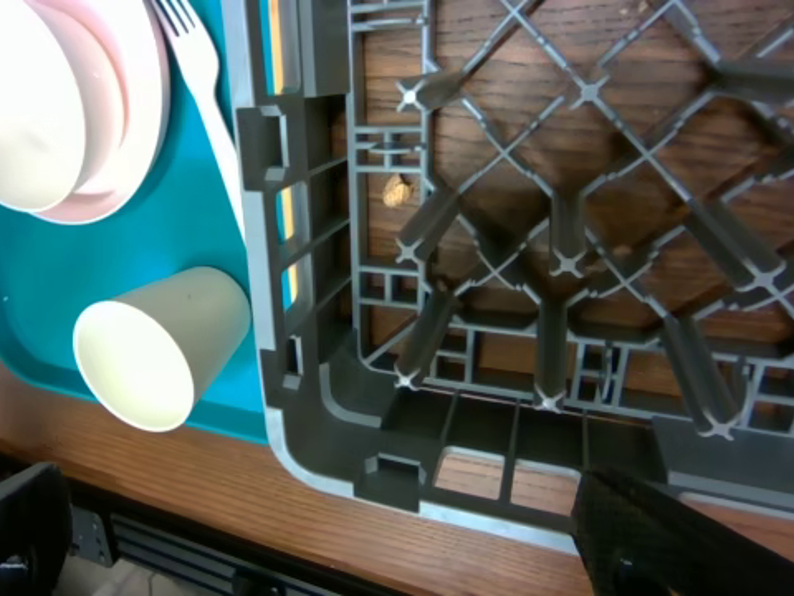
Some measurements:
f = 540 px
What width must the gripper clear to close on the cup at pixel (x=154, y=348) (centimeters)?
6.9
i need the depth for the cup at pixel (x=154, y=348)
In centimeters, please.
27.0
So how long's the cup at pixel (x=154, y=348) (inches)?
3.9
